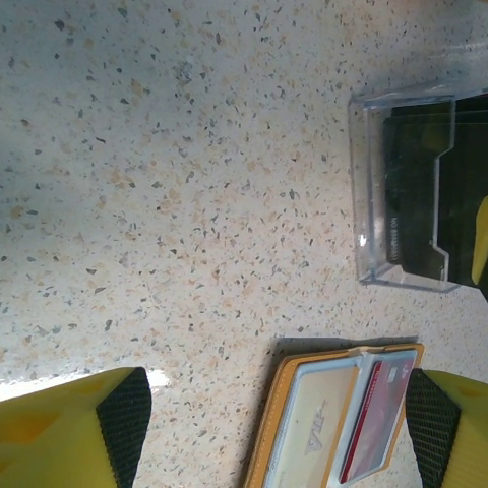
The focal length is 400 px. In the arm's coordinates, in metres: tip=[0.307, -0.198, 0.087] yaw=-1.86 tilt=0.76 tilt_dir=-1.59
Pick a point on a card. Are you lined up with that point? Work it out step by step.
Card: at (323, 383)
Going straight down, the gripper lands at: (140, 292)
Error right in the image ~ 0.093 m
Error up in the image ~ -0.078 m
Image right, in the arm's axes = (cos(yaw), sin(yaw)) = (cos(-1.86), sin(-1.86)) = (-0.285, -0.958)
Image up, in the arm's axes = (-sin(yaw), cos(yaw)) = (0.958, -0.285)
Move = error right * image right + error up * image up = 0.093 * (-0.285, -0.958) + (-0.078) * (0.958, -0.285) = (-0.101, -0.067) m
Target = tip + move = (0.307, -0.198) + (-0.101, -0.067) = (0.206, -0.265) m
Distance to move = sqrt((-0.101)**2 + (-0.067)**2) = 0.121 m
Lined up (within 0.02 m)? 0.121 >= 0.02, so no
